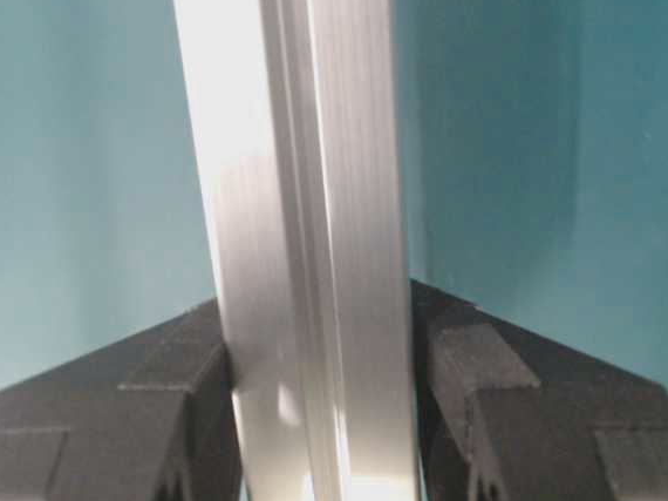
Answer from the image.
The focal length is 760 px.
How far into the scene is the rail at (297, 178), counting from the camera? Along the camera's viewing axis, the rail at (297, 178) is 10.9 cm out.
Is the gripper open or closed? The gripper is partly open, with its fingers on either side of an object.
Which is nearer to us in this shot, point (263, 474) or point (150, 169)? Looking at point (263, 474) and point (150, 169), the camera sits closer to point (263, 474).
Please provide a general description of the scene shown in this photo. A long, silvery metallic object with a groove running along its length extends from the top to the bottom of the view. Dark gripper fingers are visible on both sides of its lower part. The background is a plain, blurred teal colour.
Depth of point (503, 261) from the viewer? From where the picture was taken, point (503, 261) is about 28.5 cm away.
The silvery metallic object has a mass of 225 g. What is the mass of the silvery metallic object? 225 g
